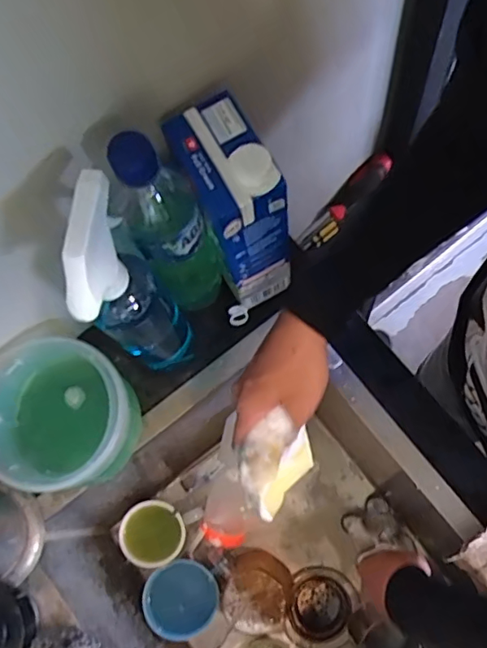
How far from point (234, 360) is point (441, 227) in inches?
9.54

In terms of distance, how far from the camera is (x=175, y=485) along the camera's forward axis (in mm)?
706

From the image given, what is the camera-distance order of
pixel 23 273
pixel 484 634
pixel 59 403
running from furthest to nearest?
pixel 59 403
pixel 23 273
pixel 484 634

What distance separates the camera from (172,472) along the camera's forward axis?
28.33 inches

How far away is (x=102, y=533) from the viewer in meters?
0.671

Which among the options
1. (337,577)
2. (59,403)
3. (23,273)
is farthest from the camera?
(337,577)

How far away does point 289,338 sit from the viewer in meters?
0.417

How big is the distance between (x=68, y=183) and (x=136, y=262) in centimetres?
7.1

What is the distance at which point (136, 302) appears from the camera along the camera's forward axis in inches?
16.70

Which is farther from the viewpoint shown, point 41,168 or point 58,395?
point 58,395

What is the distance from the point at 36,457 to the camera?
50.3cm

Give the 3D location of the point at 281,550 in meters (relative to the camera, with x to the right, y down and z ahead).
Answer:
(0.051, 0.312, 0.672)

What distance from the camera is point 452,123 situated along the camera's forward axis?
39.9 centimetres

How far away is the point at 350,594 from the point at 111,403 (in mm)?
415

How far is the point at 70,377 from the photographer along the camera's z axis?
523 mm

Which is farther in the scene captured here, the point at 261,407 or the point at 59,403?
the point at 59,403

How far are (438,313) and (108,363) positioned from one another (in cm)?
114.3

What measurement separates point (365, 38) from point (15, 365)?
456 mm

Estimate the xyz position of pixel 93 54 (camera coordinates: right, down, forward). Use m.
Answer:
(-0.085, -0.152, 0.348)

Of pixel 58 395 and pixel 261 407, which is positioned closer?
pixel 261 407

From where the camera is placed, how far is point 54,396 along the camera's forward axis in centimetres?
52.0

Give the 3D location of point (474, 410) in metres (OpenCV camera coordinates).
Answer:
(0.251, 0.095, 0.542)

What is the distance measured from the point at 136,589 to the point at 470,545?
411 millimetres
